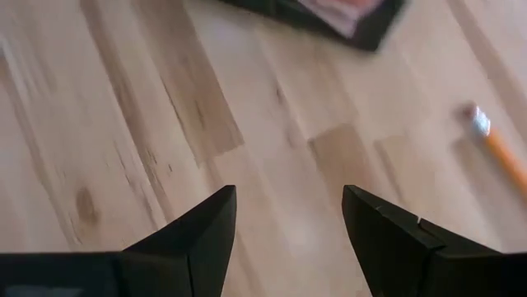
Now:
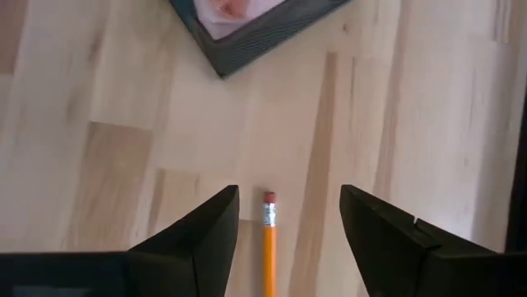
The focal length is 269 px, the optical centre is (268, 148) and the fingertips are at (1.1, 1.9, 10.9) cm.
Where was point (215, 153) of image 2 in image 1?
[405, 106]
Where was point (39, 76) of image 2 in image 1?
[257, 133]
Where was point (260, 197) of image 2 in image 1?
[462, 116]
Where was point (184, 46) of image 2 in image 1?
[332, 51]
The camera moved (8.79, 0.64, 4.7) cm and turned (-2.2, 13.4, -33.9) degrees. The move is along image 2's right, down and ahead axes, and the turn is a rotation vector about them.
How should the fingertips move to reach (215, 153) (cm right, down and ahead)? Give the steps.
Same point in image 1: (405, 106)
Lens distortion: small
Corrected for the turn = (405, 106) rotated by (2.2, -13.4, 33.9) degrees = (339, 160)
Shift in x = 339 - 215 = 124 px
Pixels from centre = 339 - 268 = 71 px
Depth = (focal length * move right - pixels from centre * move ahead) / shift = (269 * 8.79 - 71 * 4.7) / 124 = (2364.51 - 333.7) / 124 = 2030.81 / 124 = 16.4 cm
Right of the camera = (x - centre x) * depth / focal length = (215 - 268) * 16.4 / 269 = -3.2 cm
Down from the camera = (y - centre y) * depth / focal length = (153 - 148) * 16.4 / 269 = 0.3 cm
From the fingertips = (right, down, depth) - fingertips = (-3.2, 0.3, 16.4) - (1.1, 1.9, 10.9) = (-4.3, -1.6, 5.5) cm
Would closing now pinch that exact spot? no
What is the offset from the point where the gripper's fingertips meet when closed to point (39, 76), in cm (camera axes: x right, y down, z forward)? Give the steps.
Same point in image 1: (257, 133)
Lens distortion: small
Corrected for the turn = (257, 133) rotated by (2.2, -13.4, 33.9) degrees = (210, 100)
Shift in x = 210 - 39 = 171 px
Pixels from centre = 210 - 268 = -58 px
Depth = (focal length * move right - pixels from centre * move ahead) / shift = (269 * 8.79 - (-58) * 4.7) / 171 = (2364.51 - (-272.6)) / 171 = 2637.11 / 171 = 15.4 cm
Right of the camera ~ -13.4 cm
Down from the camera ~ -4.2 cm
From the fingertips = (right, down, depth) - fingertips = (-13.4, -4.2, 15.4) - (1.1, 1.9, 10.9) = (-14.5, -6.1, 4.5) cm
Would closing now pinch that exact spot? no
